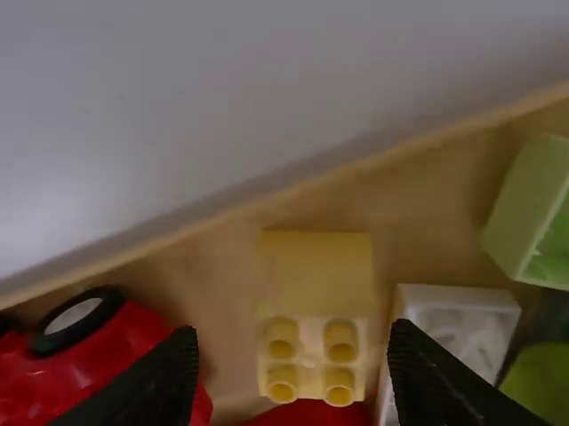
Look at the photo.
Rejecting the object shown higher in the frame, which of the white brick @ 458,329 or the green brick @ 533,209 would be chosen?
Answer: the white brick
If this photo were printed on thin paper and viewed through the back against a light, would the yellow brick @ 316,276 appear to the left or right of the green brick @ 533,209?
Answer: right
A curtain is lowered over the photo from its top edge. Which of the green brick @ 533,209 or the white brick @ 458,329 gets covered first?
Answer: the green brick
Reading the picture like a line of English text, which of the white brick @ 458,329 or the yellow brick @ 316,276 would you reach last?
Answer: the white brick
